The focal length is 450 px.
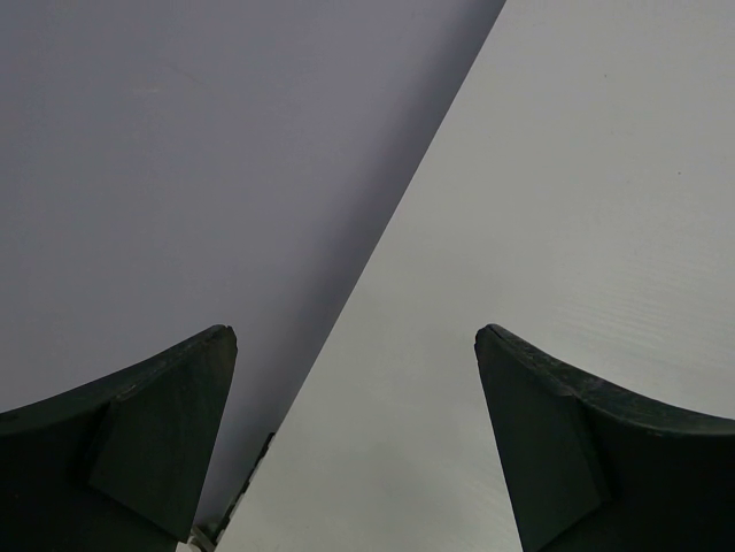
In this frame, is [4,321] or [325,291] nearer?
[4,321]

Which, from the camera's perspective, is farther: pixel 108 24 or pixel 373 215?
pixel 373 215

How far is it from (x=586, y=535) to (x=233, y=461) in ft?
1.089

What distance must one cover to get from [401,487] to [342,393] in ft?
0.245

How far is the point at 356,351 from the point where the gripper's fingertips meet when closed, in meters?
0.179

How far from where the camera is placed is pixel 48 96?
0.679ft

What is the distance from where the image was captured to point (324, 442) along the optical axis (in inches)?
12.18

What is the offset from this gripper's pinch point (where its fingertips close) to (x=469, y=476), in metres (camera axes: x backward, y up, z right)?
(-0.108, -0.095, 0.063)

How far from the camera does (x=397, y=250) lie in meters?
0.344

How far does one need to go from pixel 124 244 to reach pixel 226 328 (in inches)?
5.96

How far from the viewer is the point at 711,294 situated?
238 millimetres

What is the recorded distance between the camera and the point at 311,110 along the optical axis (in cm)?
32.7

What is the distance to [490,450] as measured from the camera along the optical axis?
25.8 cm

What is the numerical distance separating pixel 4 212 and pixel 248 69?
156mm

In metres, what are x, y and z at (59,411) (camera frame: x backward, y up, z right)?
(-0.074, -0.021, -0.052)

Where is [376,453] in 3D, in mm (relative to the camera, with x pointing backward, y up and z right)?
(-288, -110, 3)

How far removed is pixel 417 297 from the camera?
32.0 centimetres

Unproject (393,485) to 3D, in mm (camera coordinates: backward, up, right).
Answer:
(-275, -125, 14)

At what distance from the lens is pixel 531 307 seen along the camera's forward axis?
11.02 inches

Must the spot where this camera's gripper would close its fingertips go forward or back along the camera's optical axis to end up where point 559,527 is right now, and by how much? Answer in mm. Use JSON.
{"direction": "back", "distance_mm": 60}

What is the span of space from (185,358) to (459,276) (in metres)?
0.230

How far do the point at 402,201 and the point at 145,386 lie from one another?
294mm

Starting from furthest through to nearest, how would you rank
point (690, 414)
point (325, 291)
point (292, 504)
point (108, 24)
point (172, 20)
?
1. point (325, 291)
2. point (292, 504)
3. point (172, 20)
4. point (108, 24)
5. point (690, 414)

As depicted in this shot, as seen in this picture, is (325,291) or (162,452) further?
(325,291)

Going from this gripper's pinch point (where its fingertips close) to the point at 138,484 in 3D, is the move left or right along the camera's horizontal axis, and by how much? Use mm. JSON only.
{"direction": "left", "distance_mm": 39}

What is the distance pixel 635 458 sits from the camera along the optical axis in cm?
6.4

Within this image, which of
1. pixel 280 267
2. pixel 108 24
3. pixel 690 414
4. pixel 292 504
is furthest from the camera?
pixel 280 267
